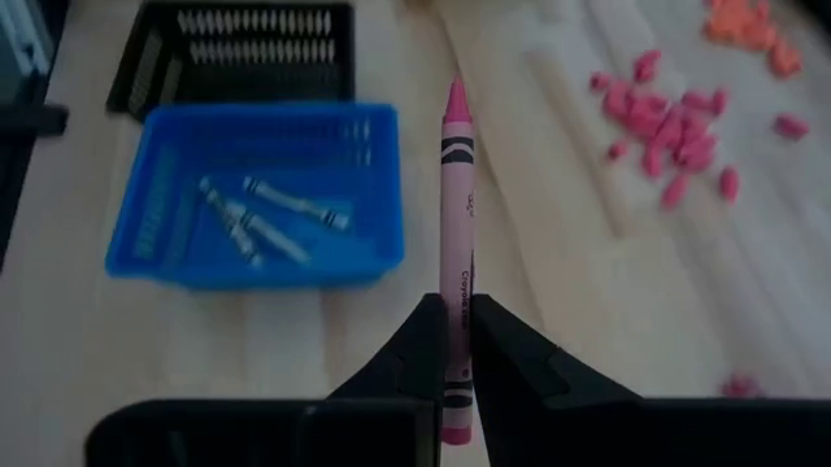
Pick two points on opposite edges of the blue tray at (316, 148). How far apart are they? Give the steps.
Actual size ~ 15.0 cm
Edges: (125, 198), (399, 194)
Size in pixels = sqrt((399 - 125)**2 + (198 - 194)**2) = 274 px
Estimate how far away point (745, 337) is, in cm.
27.5
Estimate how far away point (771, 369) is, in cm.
26.7
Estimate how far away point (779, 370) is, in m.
0.27
